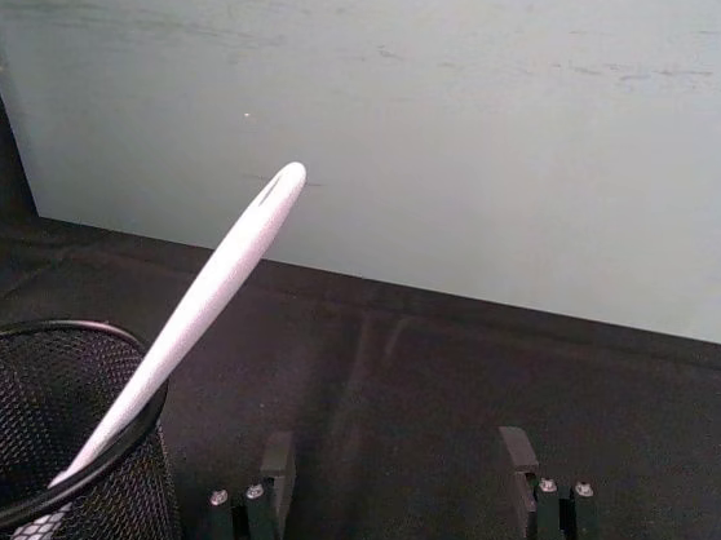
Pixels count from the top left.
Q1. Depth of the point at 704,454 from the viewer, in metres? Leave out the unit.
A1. 0.289

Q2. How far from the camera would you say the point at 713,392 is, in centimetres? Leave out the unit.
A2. 32.6

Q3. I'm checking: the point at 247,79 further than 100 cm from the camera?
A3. no

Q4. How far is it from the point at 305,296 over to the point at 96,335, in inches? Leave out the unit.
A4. 7.5

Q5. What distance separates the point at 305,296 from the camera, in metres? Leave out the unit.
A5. 0.383

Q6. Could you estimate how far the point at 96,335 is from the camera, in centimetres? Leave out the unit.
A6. 20.4

